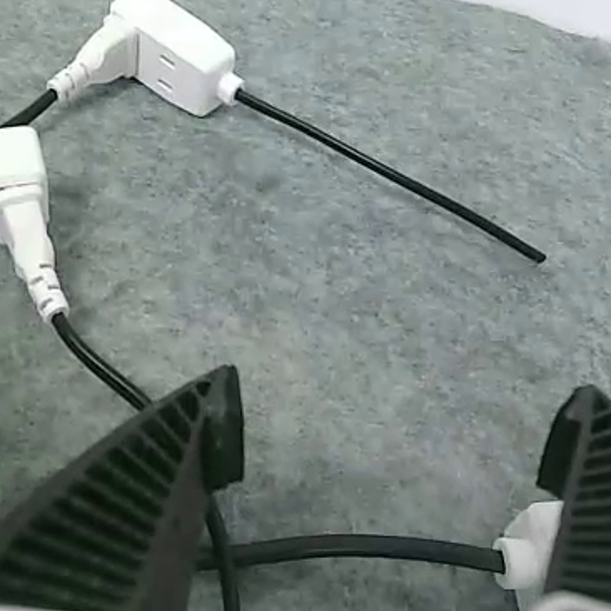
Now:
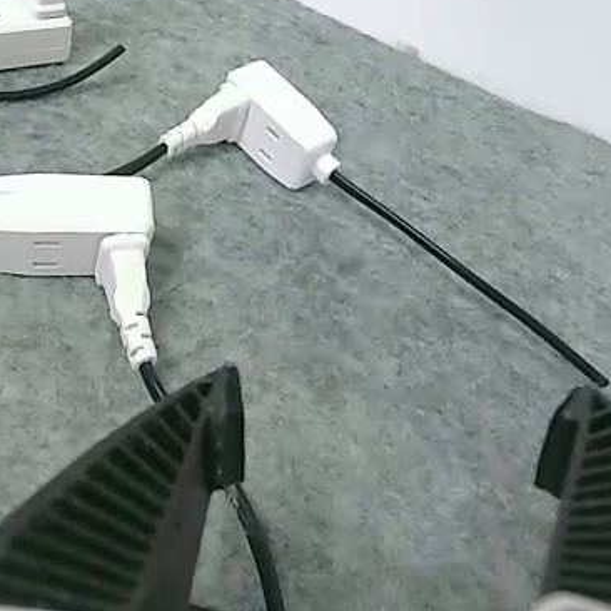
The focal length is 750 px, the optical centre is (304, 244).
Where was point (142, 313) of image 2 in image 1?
[47, 264]
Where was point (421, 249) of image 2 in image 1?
[342, 156]
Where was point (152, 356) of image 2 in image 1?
[63, 306]
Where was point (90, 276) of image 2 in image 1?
out of view
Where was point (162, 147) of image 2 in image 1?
[51, 93]
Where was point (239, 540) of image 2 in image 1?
hidden
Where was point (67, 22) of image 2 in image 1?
out of view
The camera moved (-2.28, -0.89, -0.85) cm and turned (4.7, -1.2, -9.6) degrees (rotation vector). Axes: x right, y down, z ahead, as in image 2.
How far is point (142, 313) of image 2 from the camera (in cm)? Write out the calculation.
Match in image 1: (47, 264)
Lens distortion: small
Corrected for the turn = (47, 264) rotated by (-4.7, 1.2, 9.6) degrees = (59, 283)
Shift in x = 59 - 142 = -83 px
Pixels from centre = 59 - 304 = -245 px
Depth = (focal length · move right - pixels from centre · move ahead) / shift = (750 · (-2.28) - (-245) · (-0.85)) / (-83) = (-1710 - 208.25) / (-83) = -1918.25 / (-83) = 23.1 cm
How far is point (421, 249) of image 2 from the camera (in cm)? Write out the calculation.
Match in image 1: (342, 156)
Lens distortion: small
Corrected for the turn = (342, 156) rotated by (-4.7, 1.2, 9.6) degrees = (366, 226)
Shift in x = 366 - 421 = -55 px
Pixels from centre = 366 - 304 = 62 px
Depth = (focal length · move right - pixels from centre · move ahead) / shift = (750 · (-2.28) - 62 · (-0.85)) / (-55) = (-1710 - (-52.7)) / (-55) = -1657.3 / (-55) = 30.1 cm
